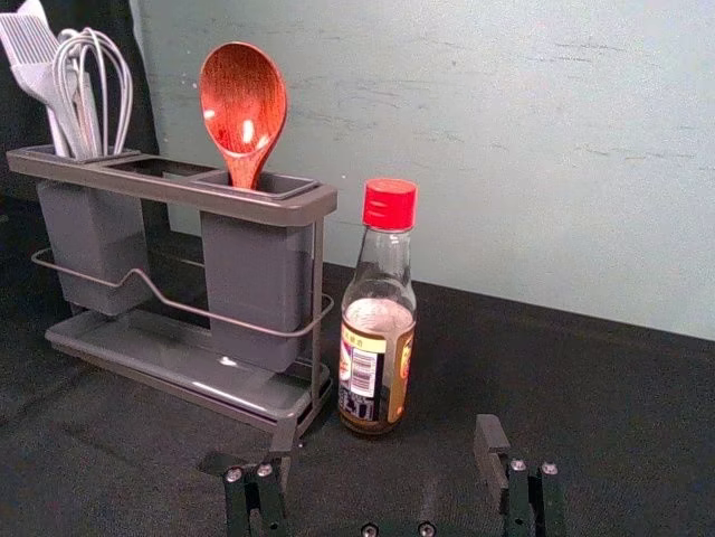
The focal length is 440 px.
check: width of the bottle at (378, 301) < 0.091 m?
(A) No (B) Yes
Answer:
B
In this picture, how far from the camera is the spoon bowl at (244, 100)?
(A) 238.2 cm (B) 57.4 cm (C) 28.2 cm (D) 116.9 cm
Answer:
C
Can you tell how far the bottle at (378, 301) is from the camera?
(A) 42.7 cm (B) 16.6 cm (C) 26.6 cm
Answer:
C
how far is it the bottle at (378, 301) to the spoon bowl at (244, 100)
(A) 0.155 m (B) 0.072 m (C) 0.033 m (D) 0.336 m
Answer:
A
